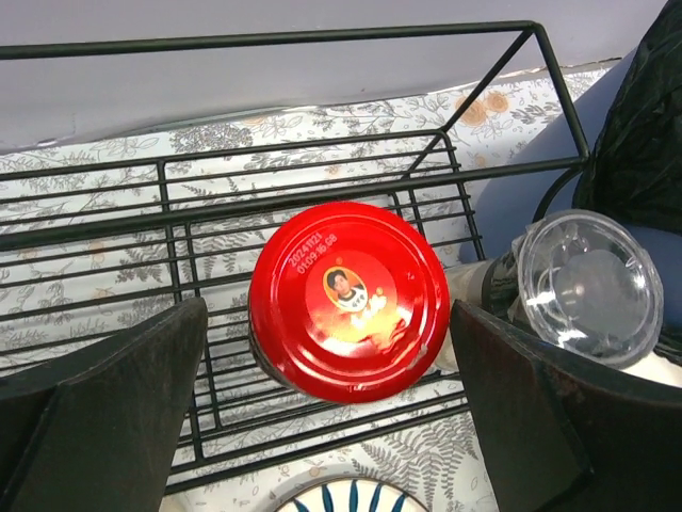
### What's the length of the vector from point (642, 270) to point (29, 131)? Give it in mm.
Around 458 mm.

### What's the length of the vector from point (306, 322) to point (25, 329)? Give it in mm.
Around 347 mm.

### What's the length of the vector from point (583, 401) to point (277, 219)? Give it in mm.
Around 369 mm.

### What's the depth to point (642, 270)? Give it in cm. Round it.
It's 16 cm away.

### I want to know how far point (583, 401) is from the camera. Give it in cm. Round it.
I'd say 7 cm.

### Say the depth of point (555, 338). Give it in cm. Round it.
Point (555, 338) sits about 15 cm away.

